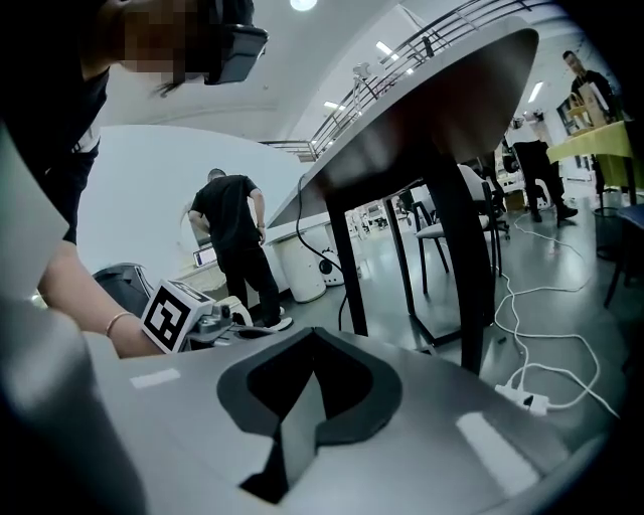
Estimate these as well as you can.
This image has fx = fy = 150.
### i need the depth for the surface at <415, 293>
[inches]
I'd estimate 39.4 in.

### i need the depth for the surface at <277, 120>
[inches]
I'd estimate 191.9 in.

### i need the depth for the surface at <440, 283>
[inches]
I'd estimate 37.5 in.

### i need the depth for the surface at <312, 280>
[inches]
I'd estimate 63.0 in.

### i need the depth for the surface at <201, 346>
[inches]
I'd estimate 5.0 in.

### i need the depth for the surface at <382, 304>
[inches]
I'd estimate 41.8 in.

